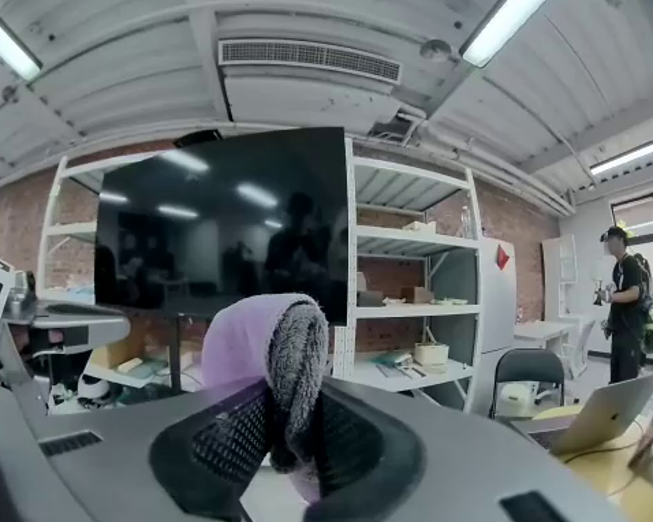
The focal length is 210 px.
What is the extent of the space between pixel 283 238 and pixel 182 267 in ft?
1.367

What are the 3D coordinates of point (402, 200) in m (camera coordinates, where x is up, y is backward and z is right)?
(0.513, -1.711, 0.646)

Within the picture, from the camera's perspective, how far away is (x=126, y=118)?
1.362 meters

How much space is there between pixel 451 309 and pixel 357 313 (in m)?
0.621

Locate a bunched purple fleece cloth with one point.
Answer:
[256,340]

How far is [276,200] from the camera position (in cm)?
68.2

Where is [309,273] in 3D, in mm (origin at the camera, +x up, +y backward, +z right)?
(-42, -668, -55)

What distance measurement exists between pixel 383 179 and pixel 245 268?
3.706 feet

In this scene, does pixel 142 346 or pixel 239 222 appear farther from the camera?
pixel 142 346

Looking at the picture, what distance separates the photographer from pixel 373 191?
1580 mm

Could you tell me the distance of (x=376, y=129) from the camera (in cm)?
183.6

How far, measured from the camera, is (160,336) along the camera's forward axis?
133.9 cm

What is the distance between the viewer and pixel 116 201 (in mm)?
684

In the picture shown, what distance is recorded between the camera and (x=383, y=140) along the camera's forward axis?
6.087 ft

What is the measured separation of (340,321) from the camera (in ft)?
2.150

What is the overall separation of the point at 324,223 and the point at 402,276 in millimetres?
1388

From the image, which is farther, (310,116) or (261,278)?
(310,116)

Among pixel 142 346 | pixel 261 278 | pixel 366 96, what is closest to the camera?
pixel 261 278
